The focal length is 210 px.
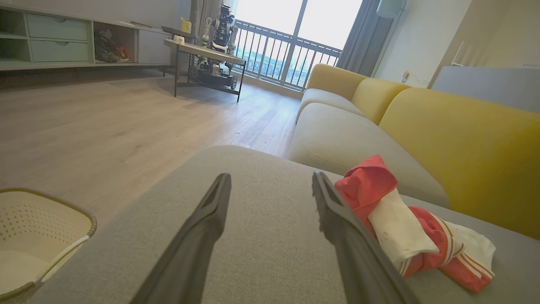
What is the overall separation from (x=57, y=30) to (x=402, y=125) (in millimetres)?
2186

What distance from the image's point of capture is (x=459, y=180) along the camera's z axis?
2.272 ft

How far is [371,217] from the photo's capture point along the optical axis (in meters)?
0.283

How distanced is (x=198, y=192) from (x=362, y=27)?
10.298 ft

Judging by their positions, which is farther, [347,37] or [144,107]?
[347,37]

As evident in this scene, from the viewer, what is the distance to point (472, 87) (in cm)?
112.0

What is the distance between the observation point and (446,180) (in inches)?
29.21

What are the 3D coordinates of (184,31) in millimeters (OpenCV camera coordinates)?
(-940, -1280, 2319)

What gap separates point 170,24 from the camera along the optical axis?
236.2 centimetres

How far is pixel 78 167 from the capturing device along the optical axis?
82.1cm

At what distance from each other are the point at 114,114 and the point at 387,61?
8.794ft

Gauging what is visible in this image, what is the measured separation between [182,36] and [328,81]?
1.672 meters

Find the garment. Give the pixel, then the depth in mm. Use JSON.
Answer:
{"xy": [405, 227], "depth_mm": 264}

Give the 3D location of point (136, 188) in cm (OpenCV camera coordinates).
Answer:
(-51.5, 17.2, 80.2)

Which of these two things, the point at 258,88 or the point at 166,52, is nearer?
the point at 166,52

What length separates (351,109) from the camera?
1.666 meters

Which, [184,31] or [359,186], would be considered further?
[184,31]

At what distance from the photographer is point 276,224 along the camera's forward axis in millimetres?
302
